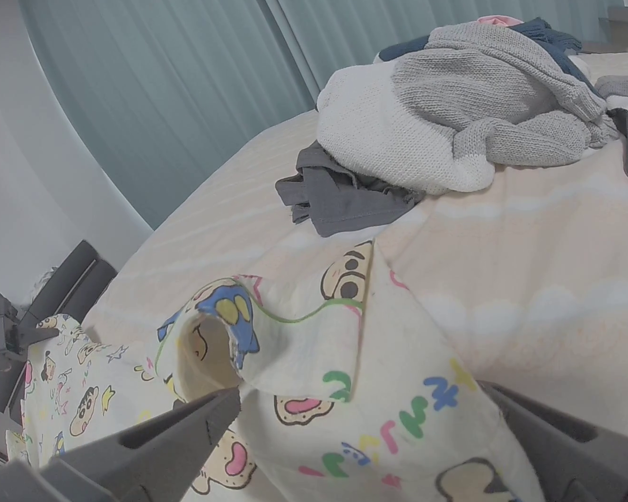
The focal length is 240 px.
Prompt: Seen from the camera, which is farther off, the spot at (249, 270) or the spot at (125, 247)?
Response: the spot at (125, 247)

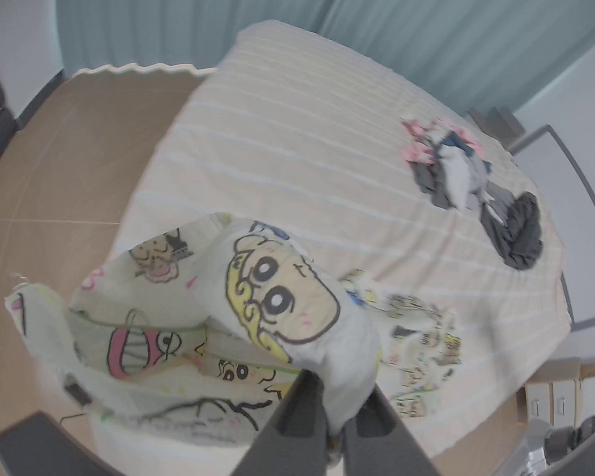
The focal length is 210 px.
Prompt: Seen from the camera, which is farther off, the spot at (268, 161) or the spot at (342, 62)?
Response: the spot at (342, 62)

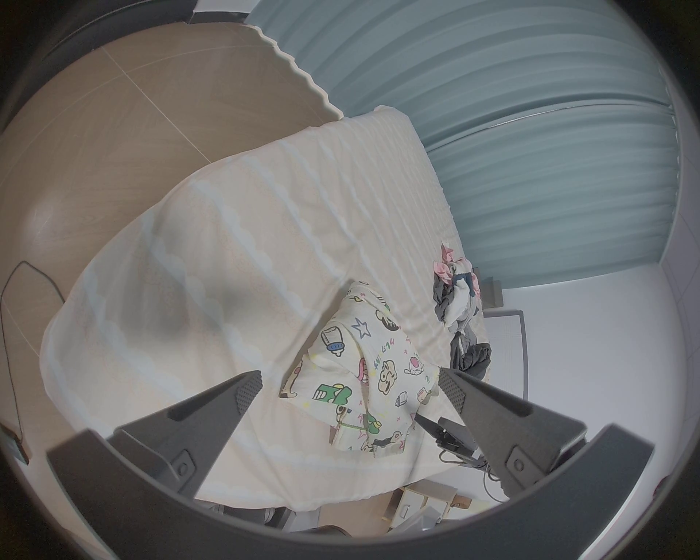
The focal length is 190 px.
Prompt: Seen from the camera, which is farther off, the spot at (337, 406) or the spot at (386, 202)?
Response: the spot at (386, 202)

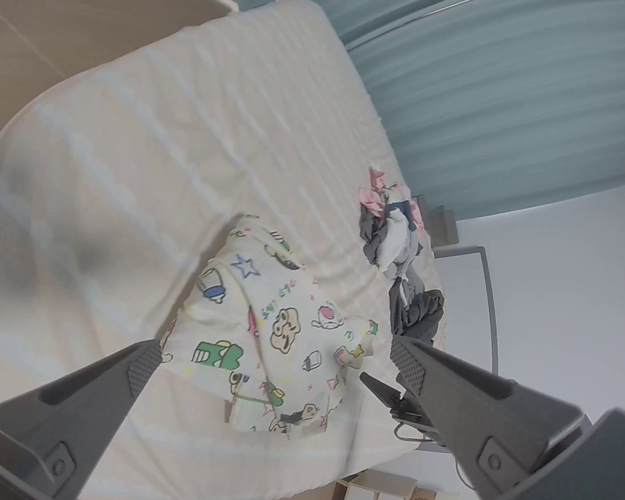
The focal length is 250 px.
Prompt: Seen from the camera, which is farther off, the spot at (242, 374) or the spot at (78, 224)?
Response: the spot at (242, 374)

